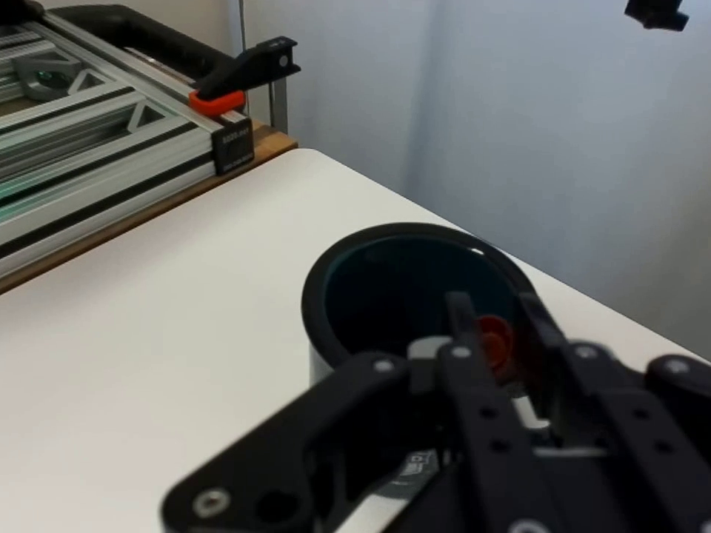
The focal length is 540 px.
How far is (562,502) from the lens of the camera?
82 mm

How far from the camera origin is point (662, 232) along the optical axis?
93.6cm

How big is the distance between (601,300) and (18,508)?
106.1 cm

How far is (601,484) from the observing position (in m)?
0.09

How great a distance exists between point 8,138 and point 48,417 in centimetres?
21.3

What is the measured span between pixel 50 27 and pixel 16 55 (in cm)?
6.2

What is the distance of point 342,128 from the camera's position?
1.34 meters

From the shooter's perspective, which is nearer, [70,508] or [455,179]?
[70,508]

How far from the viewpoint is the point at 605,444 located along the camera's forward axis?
0.302 ft

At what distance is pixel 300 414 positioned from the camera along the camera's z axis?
0.10 metres

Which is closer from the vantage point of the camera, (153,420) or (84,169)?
(153,420)

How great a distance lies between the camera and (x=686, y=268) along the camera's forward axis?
0.94 m

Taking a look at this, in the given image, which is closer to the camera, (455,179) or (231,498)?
(231,498)

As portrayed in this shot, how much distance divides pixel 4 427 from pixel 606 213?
38.36 inches

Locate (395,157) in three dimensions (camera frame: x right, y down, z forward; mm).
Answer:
(94, -256, 1270)

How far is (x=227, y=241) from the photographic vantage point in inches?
15.08

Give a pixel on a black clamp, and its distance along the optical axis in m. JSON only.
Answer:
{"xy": [248, 71], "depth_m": 0.449}

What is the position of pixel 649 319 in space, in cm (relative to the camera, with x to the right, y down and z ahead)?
(58.0, 10.4, 103.5)
